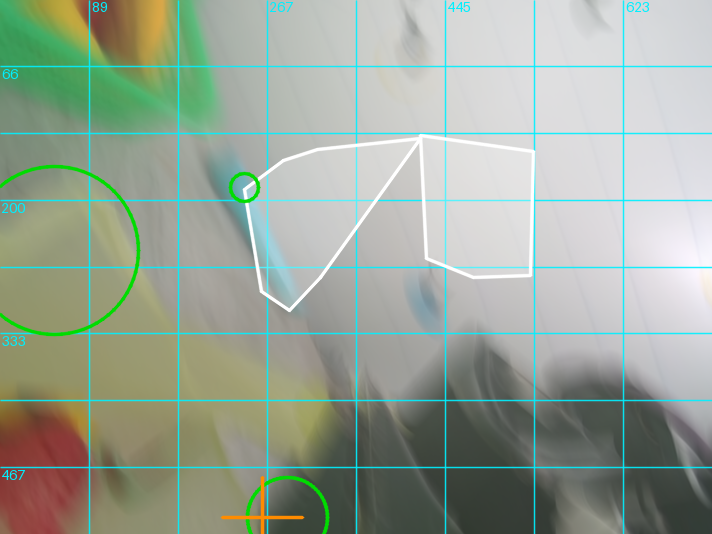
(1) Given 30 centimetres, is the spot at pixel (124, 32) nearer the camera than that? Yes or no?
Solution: No
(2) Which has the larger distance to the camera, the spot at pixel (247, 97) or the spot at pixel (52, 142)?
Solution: The spot at pixel (247, 97)
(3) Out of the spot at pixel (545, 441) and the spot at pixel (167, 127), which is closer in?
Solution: The spot at pixel (545, 441)
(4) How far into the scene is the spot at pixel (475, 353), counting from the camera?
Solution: 16.0 centimetres
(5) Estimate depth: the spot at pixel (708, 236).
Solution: 65.3 centimetres
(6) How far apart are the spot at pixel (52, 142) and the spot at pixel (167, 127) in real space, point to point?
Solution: 18.2 centimetres
